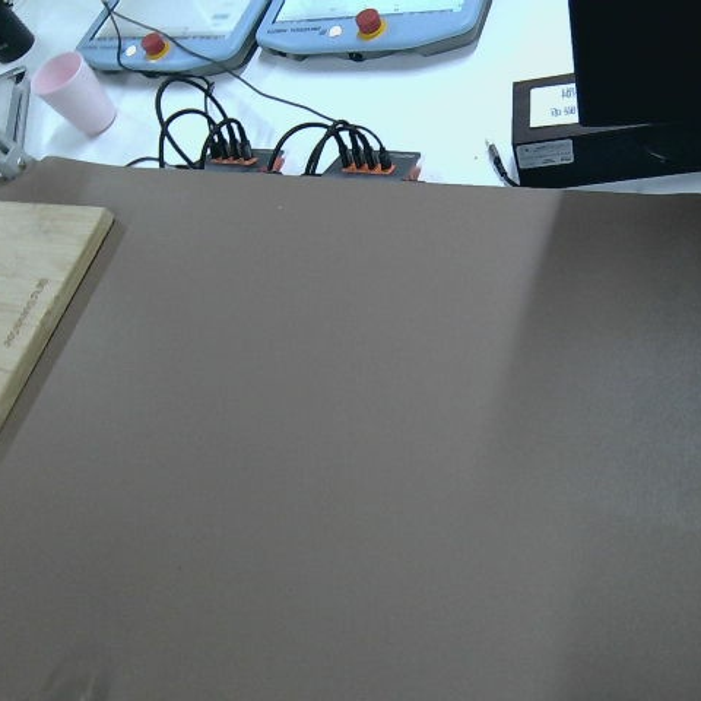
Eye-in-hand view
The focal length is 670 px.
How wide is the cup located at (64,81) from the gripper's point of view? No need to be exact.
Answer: 3 inches
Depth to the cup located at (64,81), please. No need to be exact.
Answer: 35 inches
